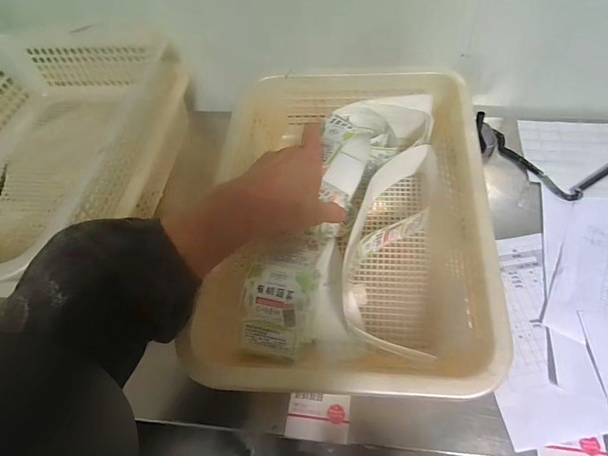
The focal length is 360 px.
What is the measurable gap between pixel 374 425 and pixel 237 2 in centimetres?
61.6

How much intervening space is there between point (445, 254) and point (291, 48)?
0.47 meters

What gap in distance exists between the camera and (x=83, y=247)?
0.761ft

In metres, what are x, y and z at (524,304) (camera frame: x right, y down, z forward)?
(0.243, 0.084, 0.369)

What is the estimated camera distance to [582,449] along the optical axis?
0.975ft

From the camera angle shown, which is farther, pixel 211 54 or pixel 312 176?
pixel 211 54

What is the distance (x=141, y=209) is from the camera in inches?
18.17

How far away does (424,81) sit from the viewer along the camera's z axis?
406 mm

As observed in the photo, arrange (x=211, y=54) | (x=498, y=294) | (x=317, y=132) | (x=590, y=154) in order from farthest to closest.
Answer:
(x=211, y=54) > (x=590, y=154) > (x=317, y=132) > (x=498, y=294)

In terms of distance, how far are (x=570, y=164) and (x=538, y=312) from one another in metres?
0.22

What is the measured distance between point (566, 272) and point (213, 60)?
59.5 centimetres

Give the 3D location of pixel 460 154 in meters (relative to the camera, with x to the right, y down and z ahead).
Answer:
(0.163, -0.076, 0.353)

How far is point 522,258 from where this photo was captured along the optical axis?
1.304 feet

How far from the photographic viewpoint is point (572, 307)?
356mm

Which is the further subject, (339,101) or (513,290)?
(339,101)

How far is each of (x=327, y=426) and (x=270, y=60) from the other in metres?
0.57

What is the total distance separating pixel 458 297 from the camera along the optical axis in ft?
1.04

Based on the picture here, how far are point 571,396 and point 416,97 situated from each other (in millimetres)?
356

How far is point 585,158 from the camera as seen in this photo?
0.45 m

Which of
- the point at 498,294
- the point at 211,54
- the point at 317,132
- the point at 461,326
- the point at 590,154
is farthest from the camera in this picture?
the point at 211,54

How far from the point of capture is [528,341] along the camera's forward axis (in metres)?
0.35

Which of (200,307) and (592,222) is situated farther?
(592,222)

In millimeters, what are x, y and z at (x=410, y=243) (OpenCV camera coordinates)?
(124, 17, 397)
